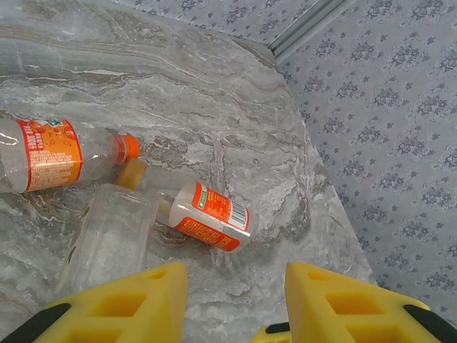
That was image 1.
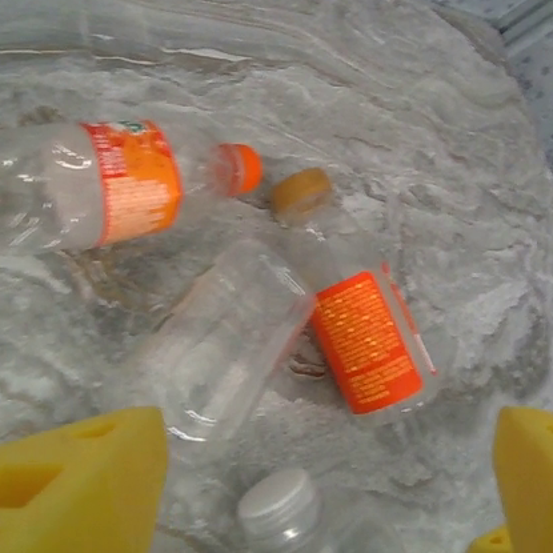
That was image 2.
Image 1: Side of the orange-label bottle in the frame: left.
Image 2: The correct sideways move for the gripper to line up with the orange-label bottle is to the right.
